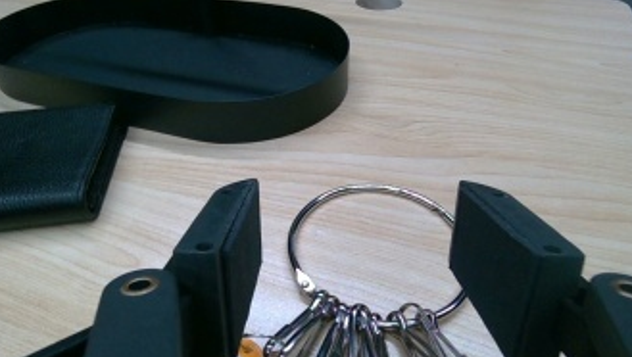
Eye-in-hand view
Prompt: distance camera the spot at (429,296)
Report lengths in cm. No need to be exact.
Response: 17 centimeters.

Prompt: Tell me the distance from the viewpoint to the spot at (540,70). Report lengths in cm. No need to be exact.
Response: 33 centimeters.

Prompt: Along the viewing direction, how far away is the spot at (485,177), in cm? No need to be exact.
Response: 23 centimeters.

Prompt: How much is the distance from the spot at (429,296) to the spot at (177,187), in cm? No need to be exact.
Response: 15 centimeters.

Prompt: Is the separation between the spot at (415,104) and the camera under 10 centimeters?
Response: Nope.

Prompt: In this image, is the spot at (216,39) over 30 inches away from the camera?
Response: Nope.

